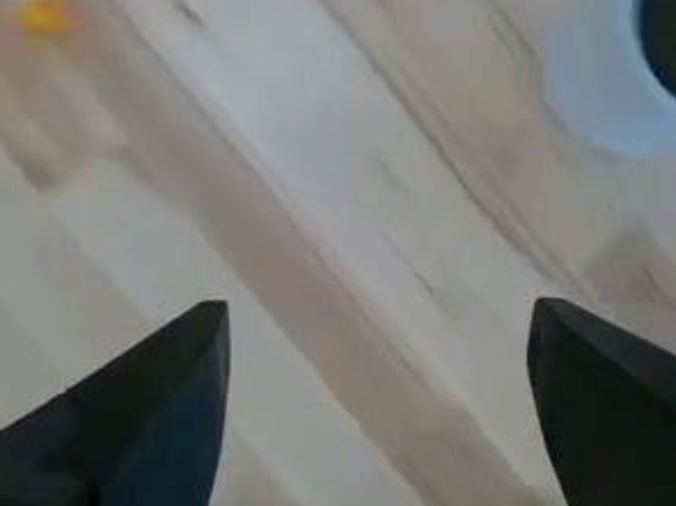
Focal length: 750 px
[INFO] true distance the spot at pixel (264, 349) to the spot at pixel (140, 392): 28.7 cm
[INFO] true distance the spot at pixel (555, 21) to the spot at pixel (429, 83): 7.6 cm
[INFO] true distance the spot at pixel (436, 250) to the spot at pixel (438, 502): 12.3 cm
